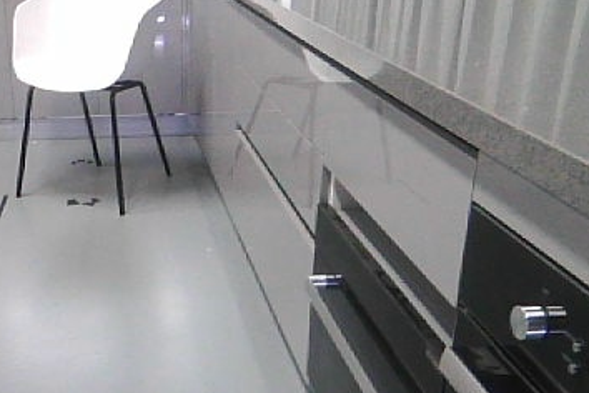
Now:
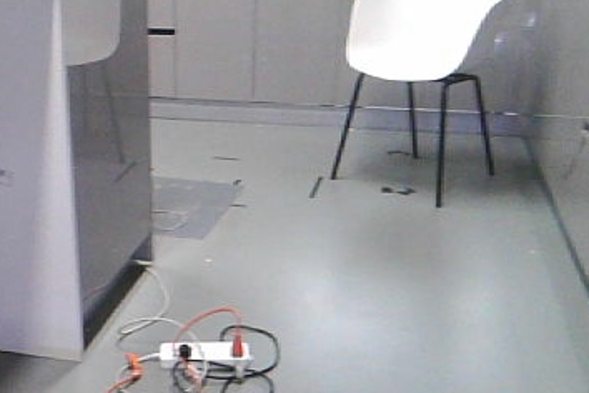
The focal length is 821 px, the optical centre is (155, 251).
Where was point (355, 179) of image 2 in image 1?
[40, 194]
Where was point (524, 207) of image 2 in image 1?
[200, 205]
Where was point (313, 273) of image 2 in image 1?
[0, 305]
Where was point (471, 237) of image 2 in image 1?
[155, 242]
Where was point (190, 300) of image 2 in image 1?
out of view
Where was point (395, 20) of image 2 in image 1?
[55, 30]
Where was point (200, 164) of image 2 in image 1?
out of view
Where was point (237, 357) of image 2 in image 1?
out of view
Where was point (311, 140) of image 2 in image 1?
out of view
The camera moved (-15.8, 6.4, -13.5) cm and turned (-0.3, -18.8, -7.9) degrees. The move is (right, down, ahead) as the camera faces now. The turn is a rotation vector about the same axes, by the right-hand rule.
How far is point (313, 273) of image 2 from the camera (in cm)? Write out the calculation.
In image 1: (0, 305)
Lens distortion: small
Without the rotation = (0, 305) rotated by (0.3, 18.8, 7.9) degrees = (265, 297)
Disparity in x = 265 - 313 = -48 px
Pixels from centre = 265 - 155 = 110 px
Depth = (focal length * move right - pixels from centre * move ahead) / disparity = (821 * (-15.8) - 110 * (-13.5)) / (-48) = (-12971.8 - (-1485)) / (-48) = -11486.8 / (-48) = 239.3 cm
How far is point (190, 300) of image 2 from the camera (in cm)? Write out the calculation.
In image 1: out of view, so can't triangulate
Depth by eye ~ 227.0 cm
